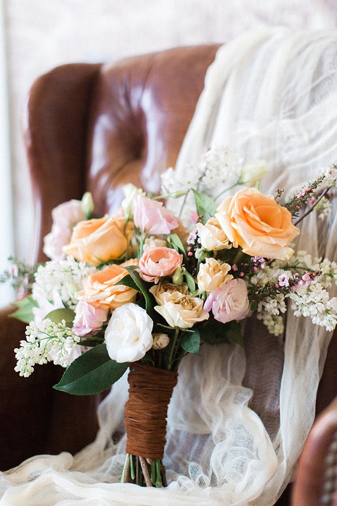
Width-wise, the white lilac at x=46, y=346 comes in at 52 millimeters.
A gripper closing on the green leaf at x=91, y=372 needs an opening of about 45 millimeters.
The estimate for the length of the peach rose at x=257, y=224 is 86 millimeters.
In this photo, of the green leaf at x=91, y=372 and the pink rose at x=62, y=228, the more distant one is the pink rose.
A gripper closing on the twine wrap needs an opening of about 47 millimeters.
